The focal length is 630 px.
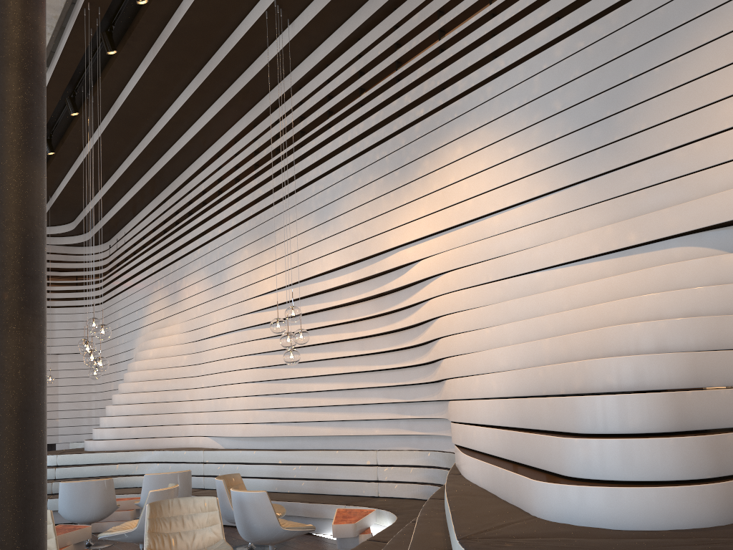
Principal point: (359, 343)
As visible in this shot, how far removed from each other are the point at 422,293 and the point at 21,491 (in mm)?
3813

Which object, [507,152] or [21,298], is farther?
[507,152]

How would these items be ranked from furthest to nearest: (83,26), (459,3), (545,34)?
1. (83,26)
2. (459,3)
3. (545,34)

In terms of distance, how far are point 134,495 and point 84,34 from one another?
5.88 metres

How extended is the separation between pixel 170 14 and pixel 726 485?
7308 mm

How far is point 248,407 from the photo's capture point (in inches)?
329

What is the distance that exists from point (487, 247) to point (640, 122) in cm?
140

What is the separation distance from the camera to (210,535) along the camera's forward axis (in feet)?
16.4

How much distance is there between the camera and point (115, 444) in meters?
9.82

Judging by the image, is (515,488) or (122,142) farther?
(122,142)

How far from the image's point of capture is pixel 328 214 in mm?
6786

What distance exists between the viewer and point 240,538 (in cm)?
717

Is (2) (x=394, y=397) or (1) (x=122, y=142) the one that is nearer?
(2) (x=394, y=397)

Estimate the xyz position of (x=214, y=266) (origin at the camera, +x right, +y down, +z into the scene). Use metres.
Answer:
(-2.10, -1.12, 9.16)

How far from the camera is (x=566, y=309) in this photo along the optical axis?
13.8 ft

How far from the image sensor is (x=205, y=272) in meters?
9.43

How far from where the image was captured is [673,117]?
3794 mm

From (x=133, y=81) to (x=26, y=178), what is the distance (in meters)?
6.43

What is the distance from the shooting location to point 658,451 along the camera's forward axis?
2523 mm

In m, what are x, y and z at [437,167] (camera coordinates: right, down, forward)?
(0.68, -1.52, 5.43)

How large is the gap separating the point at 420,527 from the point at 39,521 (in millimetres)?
1972

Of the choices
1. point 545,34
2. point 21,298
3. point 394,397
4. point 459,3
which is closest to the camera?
point 21,298

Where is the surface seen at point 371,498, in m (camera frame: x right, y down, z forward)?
(0.14, 1.77, 7.17)
